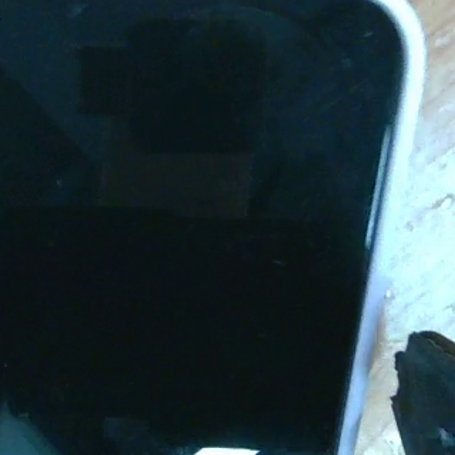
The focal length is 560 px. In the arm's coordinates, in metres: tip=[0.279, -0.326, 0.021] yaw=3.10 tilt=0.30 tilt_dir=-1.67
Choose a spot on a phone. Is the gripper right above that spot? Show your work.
Phone: pixel (171, 125)
Spot straight below the gripper: (153, 360)
Error right in the image ≈ 0.003 m
Error up in the image ≈ 0.040 m
Image right, in the arm's axes = (cos(yaw), sin(yaw)) = (cos(3.10), sin(3.10)) = (-0.999, 0.042)
Image up, in the arm's axes = (-sin(yaw), cos(yaw)) = (-0.042, -0.999)
Move = error right × image right + error up × image up = 0.003 × (-0.999, 0.042) + 0.040 × (-0.042, -0.999) = (-0.005, -0.040) m
Target = tip + move = (0.279, -0.326) + (-0.005, -0.040) = (0.274, -0.366) m
Length of the move = √((-0.005)² + (-0.040)²) = 0.040 m
Lined up (within 0.02 m)? 0.040 ≥ 0.02, so no
